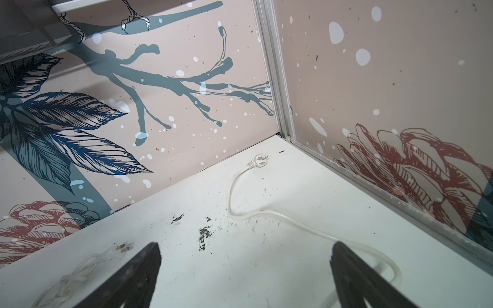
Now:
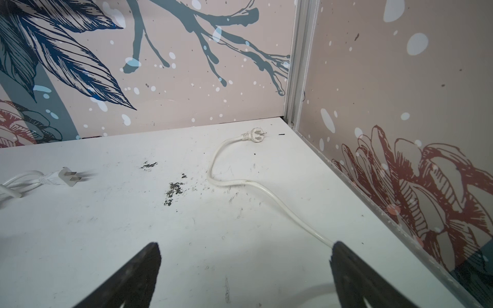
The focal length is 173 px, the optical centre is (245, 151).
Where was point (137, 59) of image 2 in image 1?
[144, 132]
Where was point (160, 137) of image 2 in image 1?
[179, 189]
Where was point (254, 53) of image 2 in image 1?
[237, 91]
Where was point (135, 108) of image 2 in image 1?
[152, 171]
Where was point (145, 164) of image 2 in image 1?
[174, 218]
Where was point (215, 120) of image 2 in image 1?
[221, 157]
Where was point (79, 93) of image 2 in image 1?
[105, 175]
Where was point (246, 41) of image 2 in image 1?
[228, 85]
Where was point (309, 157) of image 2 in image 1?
[311, 165]
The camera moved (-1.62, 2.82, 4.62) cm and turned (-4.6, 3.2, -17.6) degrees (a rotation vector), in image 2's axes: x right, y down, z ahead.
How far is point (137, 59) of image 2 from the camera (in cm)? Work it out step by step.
In image 1: (144, 132)
Lens distortion: small, but non-square pixels can throw off triangulation
Estimated depth ≈ 39.4 cm
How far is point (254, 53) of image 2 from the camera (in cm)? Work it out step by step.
In image 1: (237, 91)
Lens distortion: small, but non-square pixels can throw off triangulation
Estimated depth ≈ 44.6 cm
